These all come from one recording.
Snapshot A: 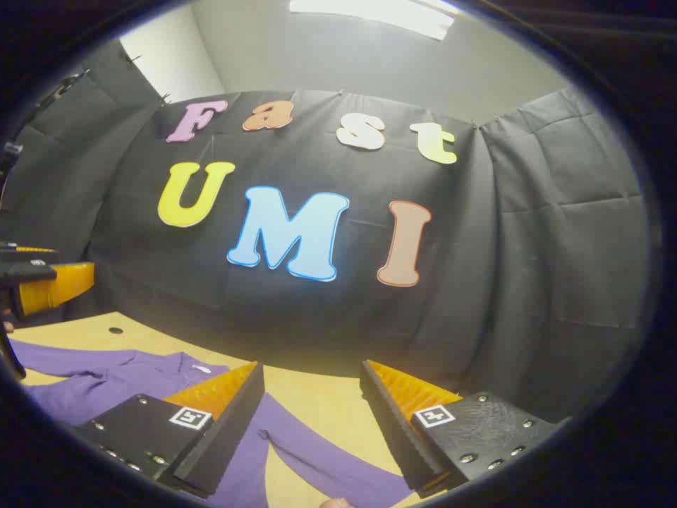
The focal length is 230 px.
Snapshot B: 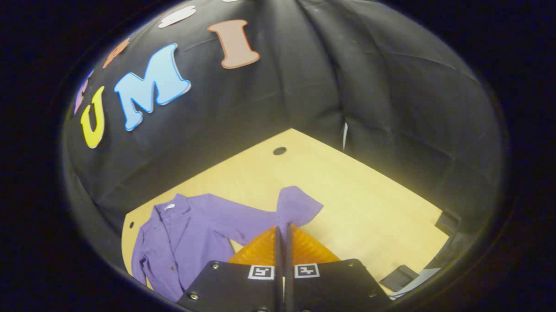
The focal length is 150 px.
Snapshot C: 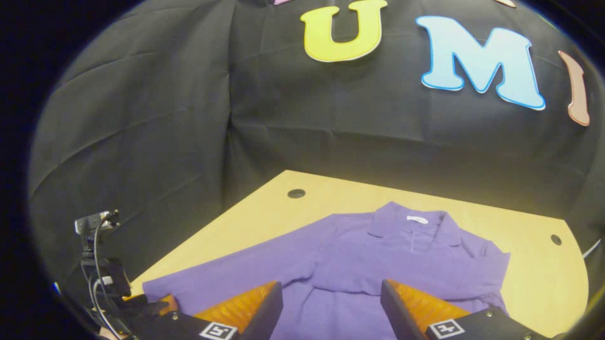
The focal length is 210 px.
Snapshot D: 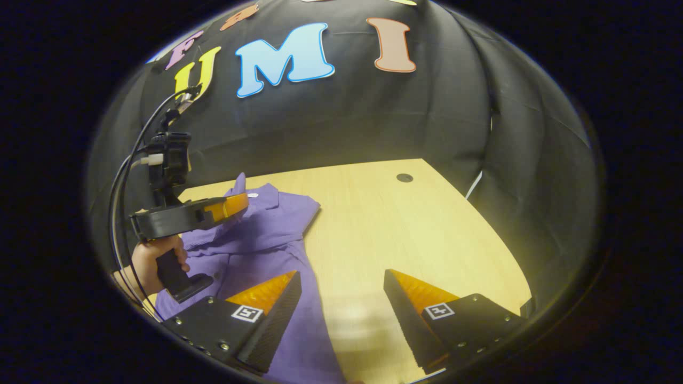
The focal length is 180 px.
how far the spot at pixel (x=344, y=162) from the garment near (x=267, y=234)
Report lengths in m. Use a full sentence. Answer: The estimated distance from the garment near (x=267, y=234) to the spot at pixel (x=344, y=162) is 0.405 m.
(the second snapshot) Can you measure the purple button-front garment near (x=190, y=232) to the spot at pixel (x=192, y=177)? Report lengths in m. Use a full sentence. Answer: Measured point to point, the purple button-front garment near (x=190, y=232) and the spot at pixel (x=192, y=177) are 0.333 m apart.
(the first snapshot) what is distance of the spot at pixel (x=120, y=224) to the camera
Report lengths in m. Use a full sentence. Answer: The depth at the spot at pixel (x=120, y=224) is 0.600 m.
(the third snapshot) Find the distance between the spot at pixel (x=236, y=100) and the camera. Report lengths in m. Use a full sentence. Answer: The spot at pixel (x=236, y=100) is at a depth of 0.848 m.
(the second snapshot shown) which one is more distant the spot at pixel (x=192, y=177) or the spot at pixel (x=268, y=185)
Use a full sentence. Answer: Between the spot at pixel (x=192, y=177) and the spot at pixel (x=268, y=185), the more distant from the lens is the spot at pixel (x=192, y=177).
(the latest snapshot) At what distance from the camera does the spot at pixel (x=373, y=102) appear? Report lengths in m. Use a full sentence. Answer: The range from the camera to the spot at pixel (x=373, y=102) is 0.475 m.
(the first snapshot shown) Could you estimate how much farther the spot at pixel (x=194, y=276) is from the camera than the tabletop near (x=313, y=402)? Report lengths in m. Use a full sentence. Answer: The difference in camera distance, the spot at pixel (x=194, y=276) minus the tabletop near (x=313, y=402), is 0.181 m.
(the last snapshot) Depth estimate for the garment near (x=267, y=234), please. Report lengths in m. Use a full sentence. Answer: The depth at the garment near (x=267, y=234) is 0.322 m.
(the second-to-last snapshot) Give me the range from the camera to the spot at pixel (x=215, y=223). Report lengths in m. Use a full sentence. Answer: The depth at the spot at pixel (x=215, y=223) is 0.495 m.
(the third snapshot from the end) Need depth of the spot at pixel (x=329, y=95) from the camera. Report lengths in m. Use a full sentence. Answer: The spot at pixel (x=329, y=95) has a depth from the camera of 0.569 m.
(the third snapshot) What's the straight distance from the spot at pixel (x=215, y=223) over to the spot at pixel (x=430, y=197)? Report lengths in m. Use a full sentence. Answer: The Euclidean distance from the spot at pixel (x=215, y=223) to the spot at pixel (x=430, y=197) measures 0.608 m.
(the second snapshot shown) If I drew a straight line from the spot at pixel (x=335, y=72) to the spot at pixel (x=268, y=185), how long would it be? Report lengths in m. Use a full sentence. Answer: The spot at pixel (x=335, y=72) and the spot at pixel (x=268, y=185) sit about 0.572 m from each other.
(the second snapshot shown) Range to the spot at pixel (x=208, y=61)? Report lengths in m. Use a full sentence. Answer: Measured from the camera, the spot at pixel (x=208, y=61) is 0.395 m away.
